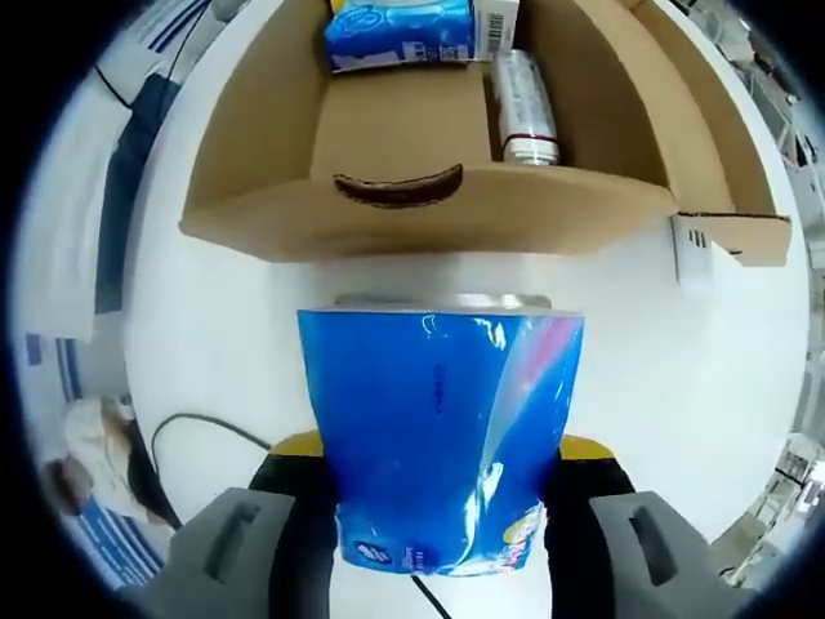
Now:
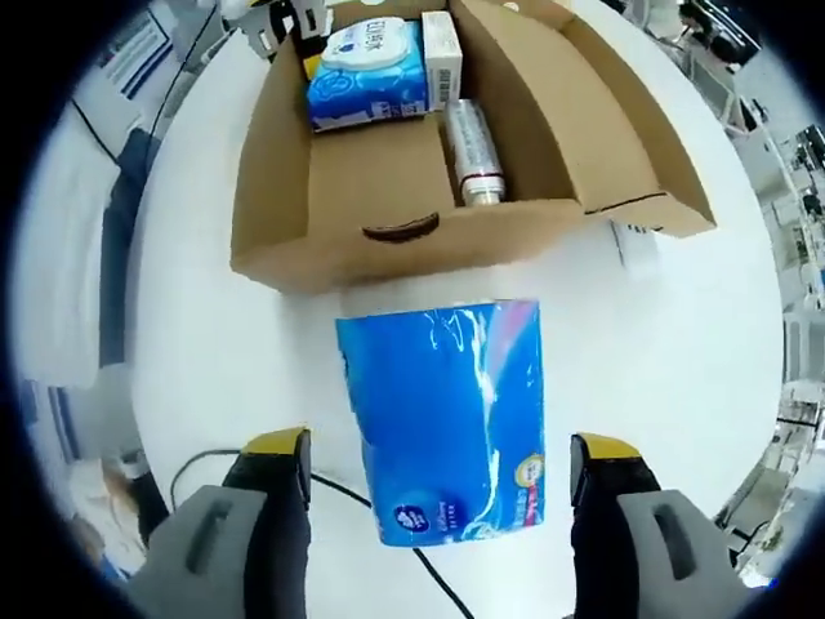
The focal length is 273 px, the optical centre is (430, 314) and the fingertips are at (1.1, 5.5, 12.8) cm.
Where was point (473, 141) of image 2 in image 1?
[524, 96]
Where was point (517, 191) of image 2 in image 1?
[576, 164]
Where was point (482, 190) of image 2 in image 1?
[530, 155]
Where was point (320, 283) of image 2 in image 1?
[300, 249]
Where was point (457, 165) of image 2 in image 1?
[502, 122]
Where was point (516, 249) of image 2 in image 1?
[569, 238]
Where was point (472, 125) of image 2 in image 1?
[525, 79]
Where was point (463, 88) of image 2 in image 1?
[517, 37]
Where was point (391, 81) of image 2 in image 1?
[428, 19]
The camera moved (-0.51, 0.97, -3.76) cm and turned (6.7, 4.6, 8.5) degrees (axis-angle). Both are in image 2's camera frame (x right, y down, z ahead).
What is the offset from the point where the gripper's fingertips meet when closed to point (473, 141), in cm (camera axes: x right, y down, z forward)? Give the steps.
In image 1: (524, 96)
Lens distortion: too large to triangulate
Estimated depth ~ 15.5 cm
Right of the camera ~ 2.9 cm
Down from the camera ~ -11.7 cm
Offset = (right, down, depth) - fingertips = (2.9, -11.7, 15.5) - (1.1, 5.5, 12.8) = (1.8, -17.2, 2.7) cm
Would closing now pinch that exact spot? no
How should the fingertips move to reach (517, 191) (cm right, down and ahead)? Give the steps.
In image 1: (576, 164)
Lens distortion: too large to triangulate
Estimated depth ~ 14.8 cm
Right of the camera ~ 5.3 cm
Down from the camera ~ -7.5 cm
Offset = (right, down, depth) - fingertips = (5.3, -7.5, 14.8) - (1.1, 5.5, 12.8) = (4.2, -13.0, 2.0) cm
Would closing now pinch that exact spot? no
